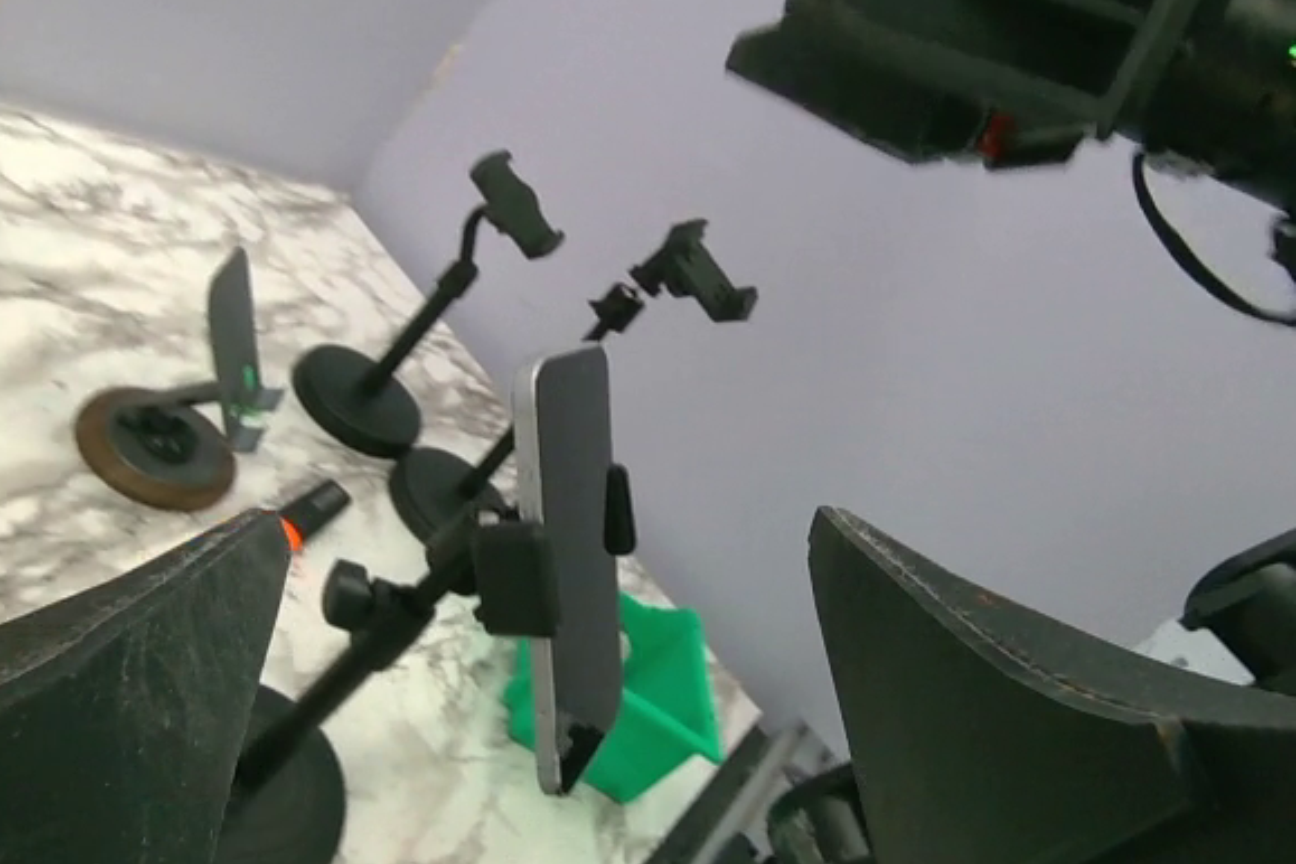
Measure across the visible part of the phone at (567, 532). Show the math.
True size ≈ 14.5 cm
Endpoints: (558, 354), (580, 776)
Size in the image = √((580 - 558)² + (776 - 354)²) = 423 px
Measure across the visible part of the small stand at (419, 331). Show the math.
True size ≈ 22.6 cm
Endpoints: (328, 433), (537, 202)
Size in the image = √((537 - 328)² + (433 - 202)²) = 312 px
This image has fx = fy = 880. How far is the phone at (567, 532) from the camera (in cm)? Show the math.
Distance = focal length · true size / size in the image = 880 · 14.5 / 423 = 30.2 cm
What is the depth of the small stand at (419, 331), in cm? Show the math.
Distance = focal length · true size / size in the image = 880 · 22.6 / 312 = 63.7 cm
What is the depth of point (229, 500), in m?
0.527
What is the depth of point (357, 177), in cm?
100.3
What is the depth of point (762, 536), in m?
0.820
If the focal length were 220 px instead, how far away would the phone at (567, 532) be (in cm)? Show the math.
Distance = focal length · true size / size in the image = 220 · 14.5 / 423 = 7.5 cm
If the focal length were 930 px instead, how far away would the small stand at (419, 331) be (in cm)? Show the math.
Distance = focal length · true size / size in the image = 930 · 22.6 / 312 = 67.4 cm
